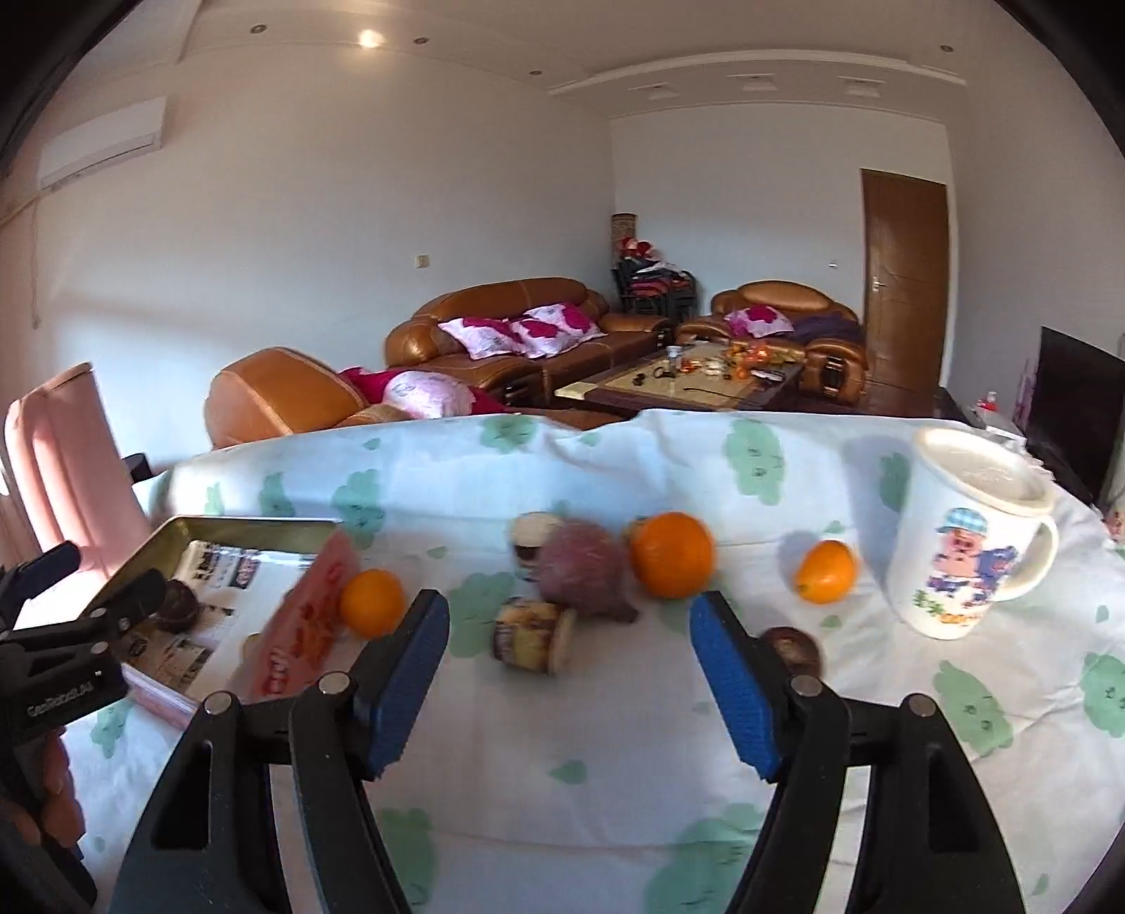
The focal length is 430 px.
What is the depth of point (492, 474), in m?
0.286
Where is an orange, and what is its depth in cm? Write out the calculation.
Location: (669, 547)
Opposite edges: (662, 514), (683, 598)
Span in the image = √((683 − 662)² + (598 − 514)²) = 87 px
True span ≈ 4.7 cm
Depth = focal length × true span / span in the image = 430 × 4.7 / 87 = 23.2 cm
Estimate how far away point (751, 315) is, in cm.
309.3
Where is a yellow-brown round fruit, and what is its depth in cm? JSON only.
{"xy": [373, 601], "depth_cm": 20.7}
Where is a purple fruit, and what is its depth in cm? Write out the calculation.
Location: (583, 563)
Opposite edges: (583, 615), (597, 525)
Span in the image = √((597 − 583)² + (615 − 525)²) = 91 px
True span ≈ 4.5 cm
Depth = focal length × true span / span in the image = 430 × 4.5 / 91 = 21.3 cm
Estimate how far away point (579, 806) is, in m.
0.130
